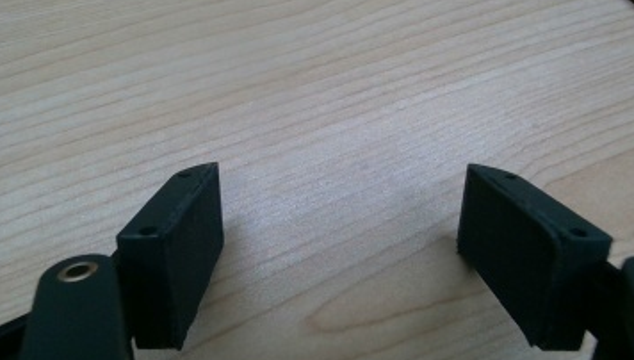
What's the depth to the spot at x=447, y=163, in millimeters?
Around 123 mm
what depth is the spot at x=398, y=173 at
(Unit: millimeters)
Around 121 mm
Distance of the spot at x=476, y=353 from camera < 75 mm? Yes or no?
No
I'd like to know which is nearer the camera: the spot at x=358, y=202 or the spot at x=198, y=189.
The spot at x=198, y=189
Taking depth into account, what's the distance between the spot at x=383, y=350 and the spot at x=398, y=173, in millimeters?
Around 51 mm
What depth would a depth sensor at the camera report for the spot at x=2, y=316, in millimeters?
Around 98 mm
